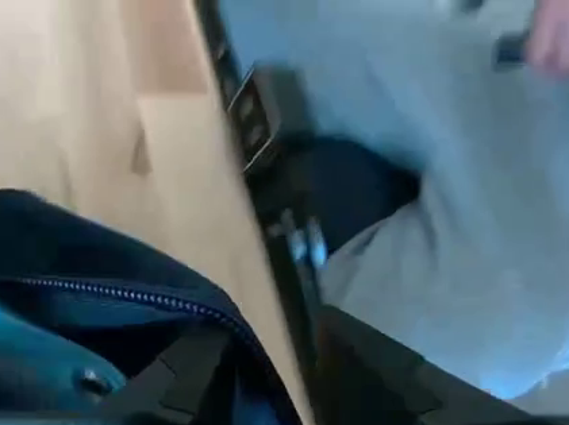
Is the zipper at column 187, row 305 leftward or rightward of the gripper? left
